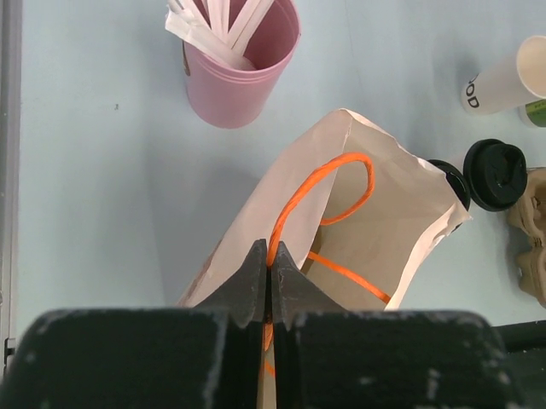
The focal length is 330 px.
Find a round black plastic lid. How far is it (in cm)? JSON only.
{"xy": [496, 166], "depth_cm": 38.5}
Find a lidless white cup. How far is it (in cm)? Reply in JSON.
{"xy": [514, 83], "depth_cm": 43.5}
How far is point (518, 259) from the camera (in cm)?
52.1
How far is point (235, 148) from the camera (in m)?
0.436
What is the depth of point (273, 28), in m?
0.341
